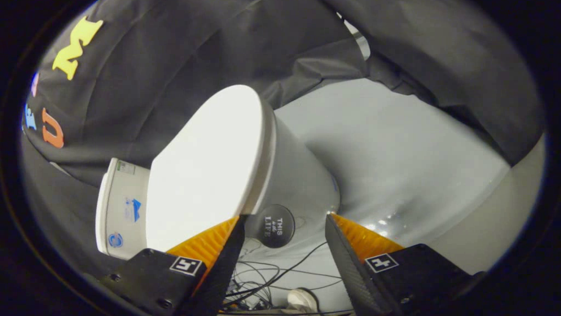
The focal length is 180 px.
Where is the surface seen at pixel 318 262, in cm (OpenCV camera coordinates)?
(10.2, 33.8, 40.5)

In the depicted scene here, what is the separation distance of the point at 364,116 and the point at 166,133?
1029 mm

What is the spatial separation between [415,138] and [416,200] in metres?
0.21

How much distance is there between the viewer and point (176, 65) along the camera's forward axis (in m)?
0.59

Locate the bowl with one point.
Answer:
[298,168]

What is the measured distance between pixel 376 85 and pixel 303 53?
0.36 meters

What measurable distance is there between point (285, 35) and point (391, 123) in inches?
23.67

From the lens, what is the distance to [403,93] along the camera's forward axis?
1.540 ft

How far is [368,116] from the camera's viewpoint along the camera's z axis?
1.793ft

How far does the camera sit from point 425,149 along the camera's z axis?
0.38 meters

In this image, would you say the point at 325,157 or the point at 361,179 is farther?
the point at 325,157

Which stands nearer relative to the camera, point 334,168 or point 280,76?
point 334,168

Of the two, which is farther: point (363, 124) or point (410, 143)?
point (363, 124)

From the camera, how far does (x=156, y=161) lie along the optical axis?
44.5 cm

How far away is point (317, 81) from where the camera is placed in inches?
29.11

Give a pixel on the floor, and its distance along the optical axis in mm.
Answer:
(412,168), 392 mm

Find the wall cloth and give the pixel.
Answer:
(204, 42)

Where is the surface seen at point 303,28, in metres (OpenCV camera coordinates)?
(0.089, -0.608, 0.535)

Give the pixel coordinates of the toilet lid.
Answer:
(204, 168)

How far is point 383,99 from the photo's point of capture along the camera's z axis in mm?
530

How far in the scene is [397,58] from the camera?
34.5 cm
